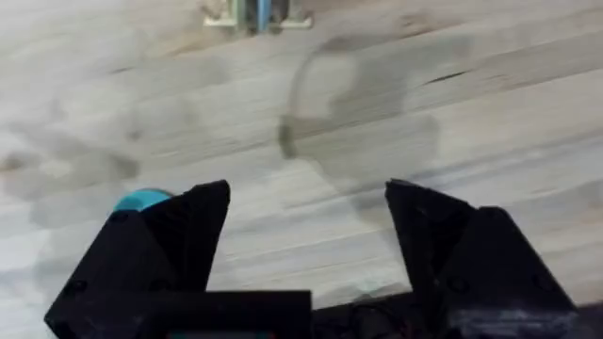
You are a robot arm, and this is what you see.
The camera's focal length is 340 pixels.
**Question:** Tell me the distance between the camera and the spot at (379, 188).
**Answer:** 17.9 inches.

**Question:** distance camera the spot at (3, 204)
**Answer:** 18.8 inches.

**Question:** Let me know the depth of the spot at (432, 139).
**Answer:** 17.3 inches.

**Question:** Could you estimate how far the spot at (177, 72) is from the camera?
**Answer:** 17.1 inches.

